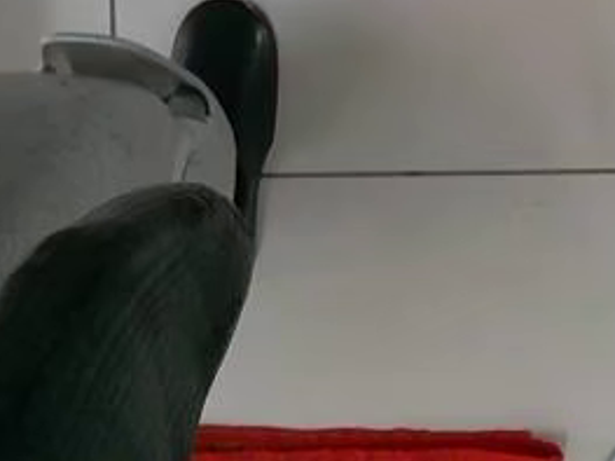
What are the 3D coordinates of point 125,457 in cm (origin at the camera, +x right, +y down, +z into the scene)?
(-1.3, 1.7, 7.7)

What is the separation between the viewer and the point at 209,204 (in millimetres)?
99

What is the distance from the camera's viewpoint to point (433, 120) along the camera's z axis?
0.61 m

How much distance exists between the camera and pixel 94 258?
79 millimetres

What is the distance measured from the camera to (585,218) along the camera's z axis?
2.068 feet

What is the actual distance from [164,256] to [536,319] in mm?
589

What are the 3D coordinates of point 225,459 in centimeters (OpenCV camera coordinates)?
(-5.1, 14.8, 66.4)

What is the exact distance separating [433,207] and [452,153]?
3.9cm

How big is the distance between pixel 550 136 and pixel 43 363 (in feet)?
1.88

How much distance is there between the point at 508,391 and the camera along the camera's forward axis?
25.83 inches

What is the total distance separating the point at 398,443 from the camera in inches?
26.13

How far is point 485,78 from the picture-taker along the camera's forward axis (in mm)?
601

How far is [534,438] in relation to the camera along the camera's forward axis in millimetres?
660

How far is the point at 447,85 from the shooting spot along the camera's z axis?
1.979 ft

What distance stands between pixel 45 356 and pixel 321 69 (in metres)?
0.55

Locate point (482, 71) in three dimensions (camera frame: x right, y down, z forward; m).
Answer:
(0.113, -0.103, 0.600)
